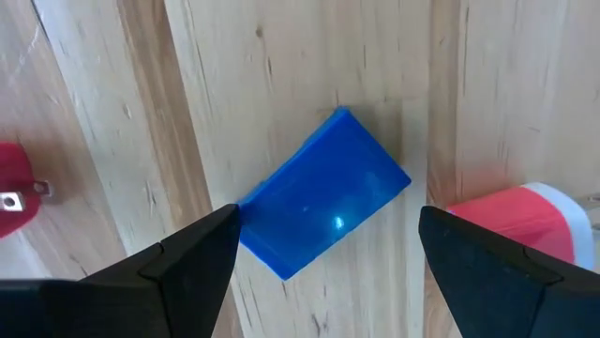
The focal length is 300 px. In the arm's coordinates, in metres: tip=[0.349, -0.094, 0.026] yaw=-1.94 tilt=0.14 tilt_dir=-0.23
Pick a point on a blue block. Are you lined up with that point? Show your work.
Blue block: at (322, 192)
Where the gripper would land: (330, 224)
Gap right in the image ≈ -0.003 m
Gap up in the image ≈ 0.014 m
Image right, in the arm's axes = (cos(yaw), sin(yaw)) = (cos(-1.94), sin(-1.94)) = (-0.361, -0.933)
Image up, in the arm's axes = (-sin(yaw), cos(yaw)) = (0.933, -0.361)
Move = gap right × image right + gap up × image up = -0.003 × (-0.361, -0.933) + 0.014 × (0.933, -0.361) = (0.014, -0.002) m
New position = tip + move = (0.349, -0.094) + (0.014, -0.002) = (0.363, -0.096) m
Distance to move = √(0.014² + (-0.002)²) = 0.014 m
Lined up (within 0.02 m)? 0.014 < 0.02, so yes
